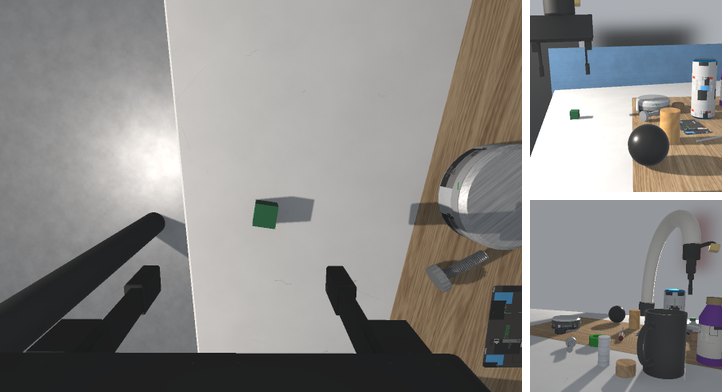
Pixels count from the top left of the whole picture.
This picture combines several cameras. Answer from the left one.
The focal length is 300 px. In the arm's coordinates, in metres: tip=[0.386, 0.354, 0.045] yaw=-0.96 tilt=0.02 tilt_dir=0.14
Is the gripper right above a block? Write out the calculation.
Block: at (265, 214)
Spot straight below the gripper: (249, 227)
Gap right in the picture ~ 0.014 m
Gap up in the picture ~ 0.017 m
Picture right, in the arm's axes = (cos(yaw), sin(yaw)) = (cos(-0.96), sin(-0.96)) = (0.574, -0.819)
Picture up, in the arm's axes = (-sin(yaw), cos(yaw)) = (0.819, 0.574)
Move = gap right * picture right + gap up * picture up = 0.014 * (0.574, -0.819) + 0.017 * (0.819, 0.574) = (0.022, -0.002) m
New position = tip + move = (0.386, 0.354) + (0.022, -0.002) = (0.408, 0.352) m
Length of the move = sqrt(0.022**2 + (-0.002)**2) = 0.022 m
Lined up (within 0.02 m)? 0.022 >= 0.02, so no
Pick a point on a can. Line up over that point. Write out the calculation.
Can: at (485, 195)
Spot straight below the gripper: (249, 227)
Gap right in the picture ~ 0.184 m
Gap up in the picture ~ 0.036 m
Picture right, in the arm's axes = (cos(yaw), sin(yaw)) = (cos(-0.96), sin(-0.96)) = (0.574, -0.819)
Picture up, in the arm's axes = (-sin(yaw), cos(yaw)) = (0.819, 0.574)
Move = gap right * picture right + gap up * picture up = 0.184 * (0.574, -0.819) + 0.036 * (0.819, 0.574) = (0.135, -0.130) m
New position = tip + move = (0.386, 0.354) + (0.135, -0.130) = (0.521, 0.224) m
Length of the move = sqrt(0.135**2 + (-0.130)**2) = 0.187 m
Lined up already (within 0.02 m)? 0.187 >= 0.02, so no
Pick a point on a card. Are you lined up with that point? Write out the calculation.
Card: at (504, 328)
Spot straight below the gripper: (249, 227)
Gap right in the picture ~ 0.247 m
Gap up in the picture ~ -0.099 m
Picture right, in the arm's axes = (cos(yaw), sin(yaw)) = (cos(-0.96), sin(-0.96)) = (0.574, -0.819)
Picture up, in the arm's axes = (-sin(yaw), cos(yaw)) = (0.819, 0.574)
Move = gap right * picture right + gap up * picture up = 0.247 * (0.574, -0.819) + (-0.099) * (0.819, 0.574) = (0.061, -0.259) m
New position = tip + move = (0.386, 0.354) + (0.061, -0.259) = (0.447, 0.095) m
Length of the move = sqrt(0.061**2 + (-0.259)**2) = 0.266 m
Lined up (within 0.02 m)? 0.266 >= 0.02, so no
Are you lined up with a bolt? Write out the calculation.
Bolt: at (453, 269)
Spot straight below the gripper: (249, 227)
Gap right in the picture ~ 0.180 m
Gap up in the picture ~ -0.033 m
Picture right, in the arm's axes = (cos(yaw), sin(yaw)) = (cos(-0.96), sin(-0.96)) = (0.574, -0.819)
Picture up, in the arm's axes = (-sin(yaw), cos(yaw)) = (0.819, 0.574)
Move = gap right * picture right + gap up * picture up = 0.180 * (0.574, -0.819) + (-0.033) * (0.819, 0.574) = (0.076, -0.166) m
New position = tip + move = (0.386, 0.354) + (0.076, -0.166) = (0.462, 0.188) m
Length of the move = sqrt(0.076**2 + (-0.166)**2) = 0.183 m
Lined up (within 0.02 m)? 0.183 >= 0.02, so no
